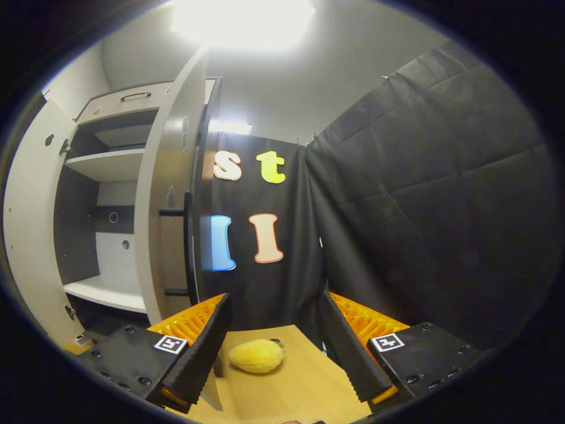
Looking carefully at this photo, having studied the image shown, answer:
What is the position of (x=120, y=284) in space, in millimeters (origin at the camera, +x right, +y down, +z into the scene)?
(-665, 338, 507)

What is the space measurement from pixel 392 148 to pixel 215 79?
0.719 m

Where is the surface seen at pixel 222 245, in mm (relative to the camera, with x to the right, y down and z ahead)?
(-277, 175, 832)

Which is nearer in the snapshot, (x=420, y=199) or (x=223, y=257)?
(x=420, y=199)

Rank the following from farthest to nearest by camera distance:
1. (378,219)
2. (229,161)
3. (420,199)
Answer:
(229,161) > (378,219) > (420,199)

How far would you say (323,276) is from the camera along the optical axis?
1077 millimetres

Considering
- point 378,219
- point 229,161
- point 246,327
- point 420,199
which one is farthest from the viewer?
point 229,161

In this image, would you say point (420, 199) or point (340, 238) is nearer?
point (420, 199)

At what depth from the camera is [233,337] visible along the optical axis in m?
0.779

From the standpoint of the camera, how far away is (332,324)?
0.106m

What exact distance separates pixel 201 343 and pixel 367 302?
92.1 cm

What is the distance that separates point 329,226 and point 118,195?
3.569 ft

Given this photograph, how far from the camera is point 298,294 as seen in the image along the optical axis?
1.014 meters

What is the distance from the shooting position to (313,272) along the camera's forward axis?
41.84 inches

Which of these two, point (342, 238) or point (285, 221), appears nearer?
point (342, 238)

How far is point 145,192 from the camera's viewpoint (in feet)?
0.444

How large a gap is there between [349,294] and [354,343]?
0.948 m

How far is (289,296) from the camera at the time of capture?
1.000 meters

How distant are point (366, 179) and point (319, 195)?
0.400 meters

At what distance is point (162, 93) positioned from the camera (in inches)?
15.20

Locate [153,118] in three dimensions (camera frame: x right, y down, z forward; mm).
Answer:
(-412, -351, 432)

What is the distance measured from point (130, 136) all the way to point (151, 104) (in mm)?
229

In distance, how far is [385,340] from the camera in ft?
0.199
